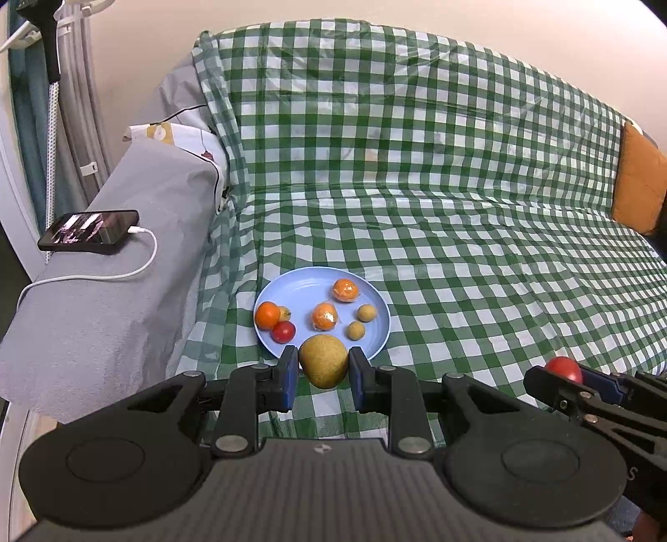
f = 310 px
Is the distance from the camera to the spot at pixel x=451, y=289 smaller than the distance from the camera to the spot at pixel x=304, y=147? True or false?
true

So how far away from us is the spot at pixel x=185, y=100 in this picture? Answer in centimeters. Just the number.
57.9

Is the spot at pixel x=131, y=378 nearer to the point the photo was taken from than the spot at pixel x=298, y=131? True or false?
true

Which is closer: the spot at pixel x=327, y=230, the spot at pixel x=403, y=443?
spot at pixel x=403, y=443

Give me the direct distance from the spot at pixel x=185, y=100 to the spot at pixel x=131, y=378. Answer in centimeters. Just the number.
61.5

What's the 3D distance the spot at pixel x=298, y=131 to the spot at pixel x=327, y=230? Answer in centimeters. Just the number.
26.5

